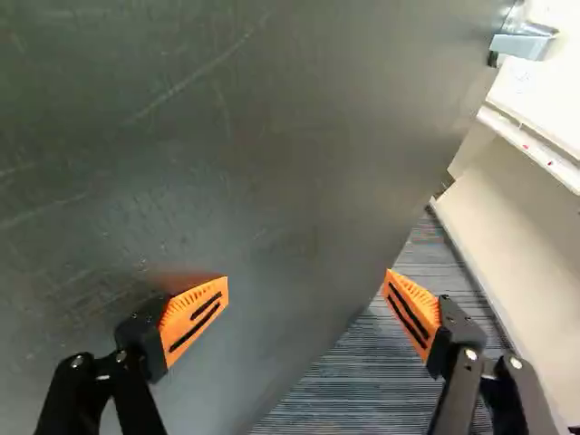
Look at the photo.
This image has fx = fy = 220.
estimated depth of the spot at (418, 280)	44.9 inches
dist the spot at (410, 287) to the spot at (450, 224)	56.7 inches
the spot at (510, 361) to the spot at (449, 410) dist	1.9 inches
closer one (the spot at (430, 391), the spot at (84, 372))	The spot at (84, 372)
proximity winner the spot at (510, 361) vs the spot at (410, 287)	The spot at (510, 361)
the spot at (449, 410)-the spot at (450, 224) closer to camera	The spot at (449, 410)
